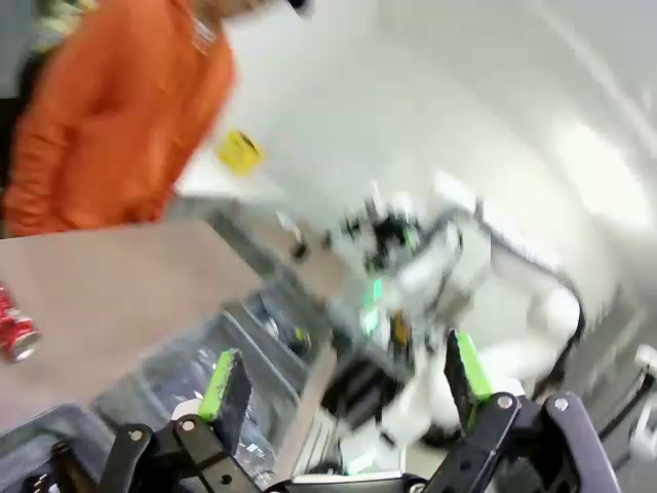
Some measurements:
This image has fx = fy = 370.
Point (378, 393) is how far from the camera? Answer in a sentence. Point (378, 393) is at a depth of 1.99 metres.
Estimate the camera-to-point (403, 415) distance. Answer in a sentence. The depth of point (403, 415) is 0.86 metres.
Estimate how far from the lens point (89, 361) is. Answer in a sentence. The camera is separated from point (89, 361) by 0.44 metres.
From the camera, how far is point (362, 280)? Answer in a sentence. From where the picture was taken, point (362, 280) is about 2.95 metres away.
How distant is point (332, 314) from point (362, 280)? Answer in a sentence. The Euclidean distance from point (362, 280) to point (332, 314) measures 1.02 metres.
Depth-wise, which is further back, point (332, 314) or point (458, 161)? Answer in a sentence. Of point (332, 314) and point (458, 161), the more remote from the camera is point (458, 161).
